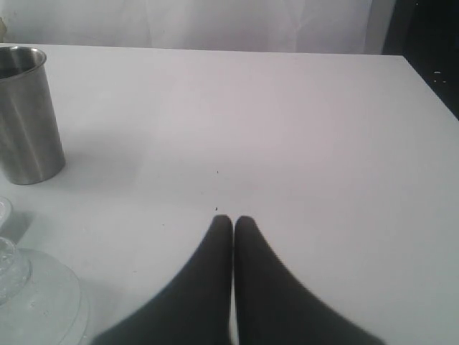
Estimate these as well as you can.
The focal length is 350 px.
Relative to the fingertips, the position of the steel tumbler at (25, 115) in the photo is higher.
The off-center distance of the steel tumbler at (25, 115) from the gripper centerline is 0.186 m to the left.
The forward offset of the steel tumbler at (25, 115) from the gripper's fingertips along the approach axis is 0.222 m.
